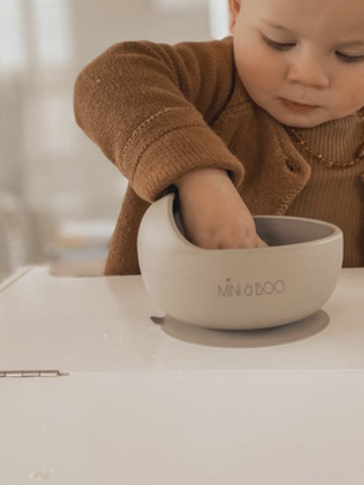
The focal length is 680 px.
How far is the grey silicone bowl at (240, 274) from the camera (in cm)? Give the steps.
Endpoints: (137, 249), (337, 285)
Physical span ≈ 12.2 cm
Apparent span = √((337 − 137)² + (285 − 249)²) = 203 px
Depth = focal length × physical span / apparent span = 680 × 12.2 / 203 = 40.9 cm
